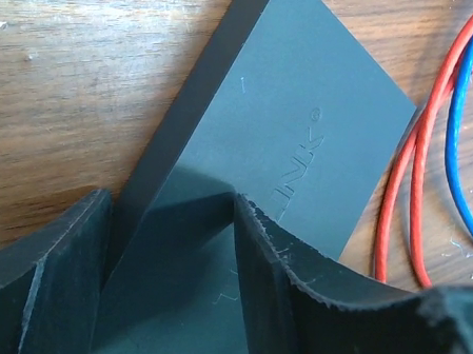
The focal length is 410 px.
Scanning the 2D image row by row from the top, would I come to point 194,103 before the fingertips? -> Yes.
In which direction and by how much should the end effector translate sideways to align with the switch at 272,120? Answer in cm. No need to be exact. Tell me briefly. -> Maybe 4 cm right.
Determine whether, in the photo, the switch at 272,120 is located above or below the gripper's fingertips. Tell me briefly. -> The switch at 272,120 appears above the gripper's fingertips in the photo.
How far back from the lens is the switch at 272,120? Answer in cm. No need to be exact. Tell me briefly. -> About 15 cm from the camera.
